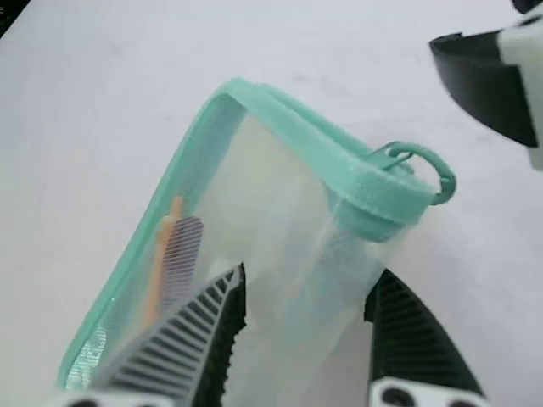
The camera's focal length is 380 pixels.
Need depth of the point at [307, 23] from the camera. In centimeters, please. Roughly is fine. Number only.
28
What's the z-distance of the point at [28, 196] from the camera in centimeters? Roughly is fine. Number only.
29
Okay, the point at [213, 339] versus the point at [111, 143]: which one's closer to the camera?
point at [213, 339]
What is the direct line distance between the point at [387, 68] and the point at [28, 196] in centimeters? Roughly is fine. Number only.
27
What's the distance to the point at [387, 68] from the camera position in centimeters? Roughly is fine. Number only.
25
